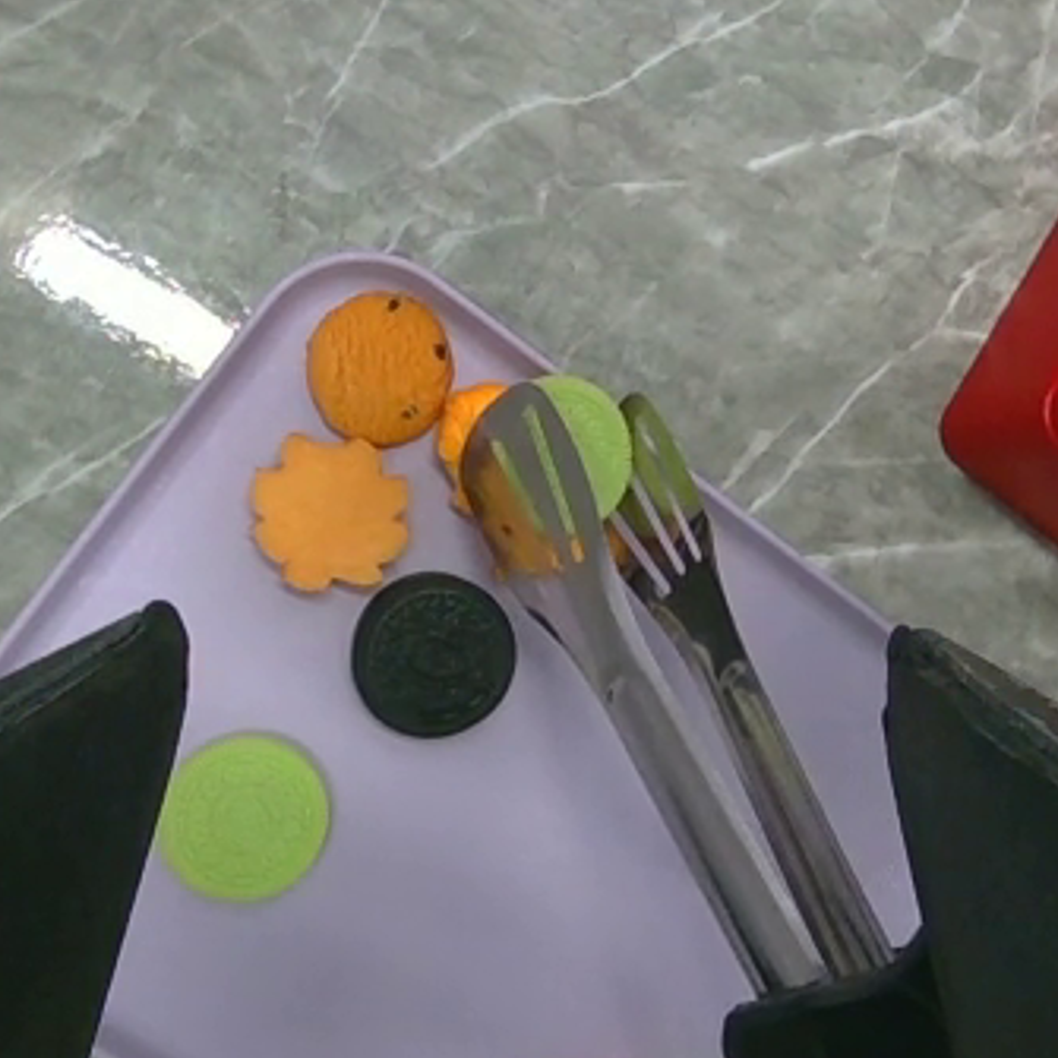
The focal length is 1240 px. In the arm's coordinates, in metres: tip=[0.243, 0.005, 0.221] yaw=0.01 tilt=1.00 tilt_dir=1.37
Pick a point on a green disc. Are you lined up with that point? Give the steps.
Green disc: at (241, 819)
Going straight down, the gripper lands at: (327, 619)
Error right in the picture ≈ -0.022 m
Error up in the picture ≈ -0.054 m
Picture right, in the arm's axes = (cos(yaw), sin(yaw)) = (cos(0.01), sin(0.01)) = (1.000, 0.010)
Picture up, in the arm's axes = (-sin(yaw), cos(yaw)) = (-0.010, 1.000)
Move = error right × picture right + error up × picture up = -0.022 × (1.000, 0.010) + (-0.054) × (-0.010, 1.000) = (-0.021, -0.054) m
New position = tip + move = (0.243, 0.005) + (-0.021, -0.054) = (0.222, -0.049) m
Distance to move = √((-0.021)² + (-0.054)²) = 0.058 m
Lined up (within 0.02 m)? 0.058 ≥ 0.02, so no
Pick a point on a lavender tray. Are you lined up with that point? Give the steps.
Lavender tray: at (525, 971)
Going straight down, the gripper lands at: (327, 619)
Error right in the picture ≈ 0.060 m
Error up in the picture ≈ -0.102 m
Picture right, in the arm's axes = (cos(yaw), sin(yaw)) = (cos(0.01), sin(0.01)) = (1.000, 0.010)
Picture up, in the arm's axes = (-sin(yaw), cos(yaw)) = (-0.010, 1.000)
Move = error right × picture right + error up × picture up = 0.060 × (1.000, 0.010) + (-0.102) × (-0.010, 1.000) = (0.061, -0.101) m
New position = tip + move = (0.243, 0.005) + (0.061, -0.101) = (0.304, -0.096) m
Distance to move = √(0.061² + (-0.101)²) = 0.118 m
Lined up (within 0.02 m)? 0.118 ≥ 0.02, so no
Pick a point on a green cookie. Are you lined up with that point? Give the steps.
Green cookie: at (585, 440)
Going straight down, the gripper lands at: (327, 619)
Error right in the picture ≈ 0.062 m
Error up in the picture ≈ 0.048 m
Picture right, in the arm's axes = (cos(yaw), sin(yaw)) = (cos(0.01), sin(0.01)) = (1.000, 0.010)
Picture up, in the arm's axes = (-sin(yaw), cos(yaw)) = (-0.010, 1.000)
Move = error right × picture right + error up × picture up = 0.062 × (1.000, 0.010) + 0.048 × (-0.010, 1.000) = (0.062, 0.049) m
New position = tip + move = (0.243, 0.005) + (0.062, 0.049) = (0.305, 0.054) m
Distance to move = √(0.062² + 0.049²) = 0.079 m
Lined up (within 0.02 m)? 0.079 ≥ 0.02, so no
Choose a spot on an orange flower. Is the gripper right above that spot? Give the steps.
Orange flower: at (326, 516)
Going straight down, the gripper lands at: (327, 619)
Error right in the picture ≈ -0.002 m
Error up in the picture ≈ 0.028 m
Picture right, in the arm's axes = (cos(yaw), sin(yaw)) = (cos(0.01), sin(0.01)) = (1.000, 0.010)
Picture up, in the arm's axes = (-sin(yaw), cos(yaw)) = (-0.010, 1.000)
Move = error right × picture right + error up × picture up = -0.002 × (1.000, 0.010) + 0.028 × (-0.010, 1.000) = (-0.002, 0.028) m
New position = tip + move = (0.243, 0.005) + (-0.002, 0.028) = (0.241, 0.033) m
Distance to move = √((-0.002)² + 0.028²) = 0.028 m
Lined up (within 0.02 m)? 0.028 ≥ 0.02, so no
